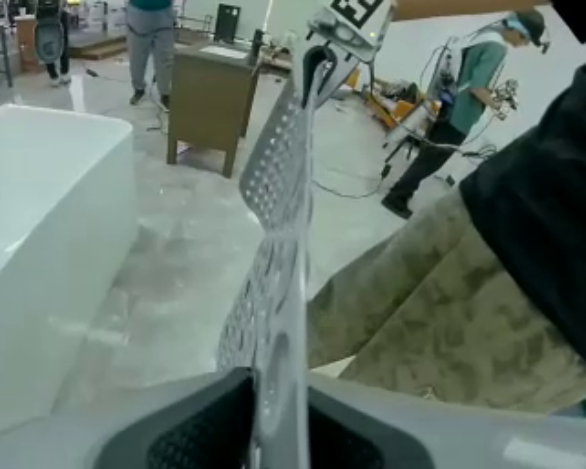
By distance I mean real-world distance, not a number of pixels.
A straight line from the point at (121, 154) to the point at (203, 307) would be 0.71 m long.
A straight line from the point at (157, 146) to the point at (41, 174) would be 1.10 m long.
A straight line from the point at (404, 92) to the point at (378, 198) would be 2.69 m long.
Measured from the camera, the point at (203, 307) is 1.12 m away.
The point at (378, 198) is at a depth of 2.31 m.
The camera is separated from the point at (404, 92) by 3.92 m.
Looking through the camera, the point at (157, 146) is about 1.92 m away.
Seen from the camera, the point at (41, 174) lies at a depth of 0.90 m.
